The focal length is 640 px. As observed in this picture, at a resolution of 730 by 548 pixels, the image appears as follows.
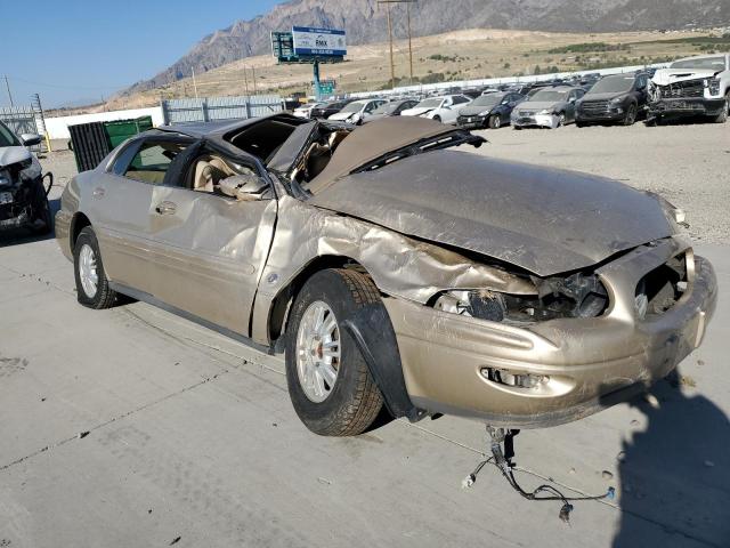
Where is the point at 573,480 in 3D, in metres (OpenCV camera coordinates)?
(0.92, 0.91, 2.83)

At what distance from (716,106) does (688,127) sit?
3.05 feet

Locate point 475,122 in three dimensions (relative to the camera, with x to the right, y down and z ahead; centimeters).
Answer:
(405, -556, 2353)

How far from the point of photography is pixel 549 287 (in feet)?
9.01

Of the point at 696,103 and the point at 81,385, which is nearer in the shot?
the point at 81,385

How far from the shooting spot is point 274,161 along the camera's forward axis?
3803mm

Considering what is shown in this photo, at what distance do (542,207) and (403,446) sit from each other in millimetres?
1357

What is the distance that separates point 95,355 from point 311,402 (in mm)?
2089

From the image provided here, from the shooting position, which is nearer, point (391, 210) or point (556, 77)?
point (391, 210)

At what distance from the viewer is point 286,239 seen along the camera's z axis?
3.42 m

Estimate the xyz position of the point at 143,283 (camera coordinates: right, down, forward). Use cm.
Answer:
(-159, 7, 457)

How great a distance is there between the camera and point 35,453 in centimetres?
328

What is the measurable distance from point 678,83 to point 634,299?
54.8ft

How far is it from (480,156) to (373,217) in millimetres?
1306

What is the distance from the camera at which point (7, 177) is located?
26.6 ft

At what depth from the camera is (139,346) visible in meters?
4.62

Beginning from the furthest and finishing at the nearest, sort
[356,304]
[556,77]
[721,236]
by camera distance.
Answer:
[556,77] > [721,236] > [356,304]

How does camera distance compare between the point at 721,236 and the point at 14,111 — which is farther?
the point at 14,111

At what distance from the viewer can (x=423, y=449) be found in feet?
10.3

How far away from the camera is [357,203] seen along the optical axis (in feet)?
10.6

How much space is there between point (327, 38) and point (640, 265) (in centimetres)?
5844

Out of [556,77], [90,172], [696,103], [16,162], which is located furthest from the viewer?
[556,77]

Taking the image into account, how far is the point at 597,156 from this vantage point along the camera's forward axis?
13.3 m
